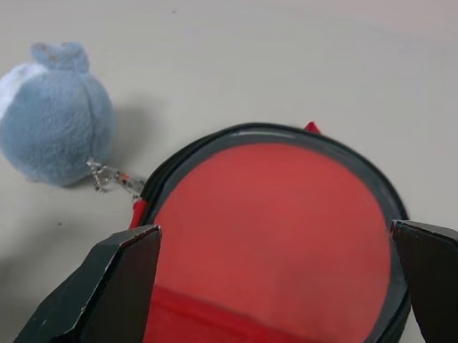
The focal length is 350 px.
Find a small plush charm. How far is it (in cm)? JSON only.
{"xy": [53, 109], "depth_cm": 19.9}
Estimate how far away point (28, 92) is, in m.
0.196
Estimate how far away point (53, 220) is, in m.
0.228
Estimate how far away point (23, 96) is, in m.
0.196
